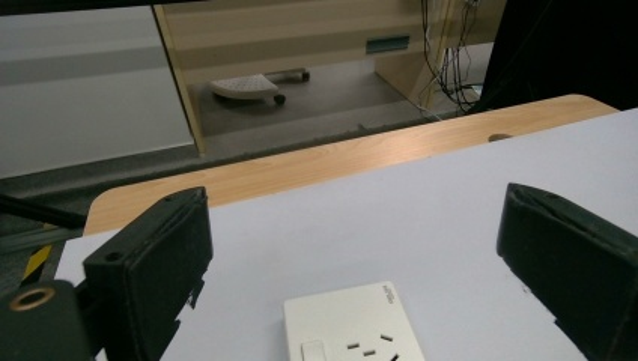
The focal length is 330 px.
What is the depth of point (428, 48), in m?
1.530
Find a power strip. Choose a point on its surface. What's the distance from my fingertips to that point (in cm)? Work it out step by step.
Where the fingertips would meet: at (347, 202), depth ≈ 11.4 cm
Power strip: at (346, 324), depth ≈ 22.6 cm
Ahead = object depth - fingertip depth = 22.6 - 11.4 = 11.2 cm
Right of the fingertips ≈ 0.9 cm
Down from the fingertips ≈ 9.2 cm
Straight-line distance = √(ahead² + right² + down²) = √(11.2² + 0.9² + 9.2²) = 14.5 cm
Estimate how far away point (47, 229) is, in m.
1.155
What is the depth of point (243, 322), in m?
0.253
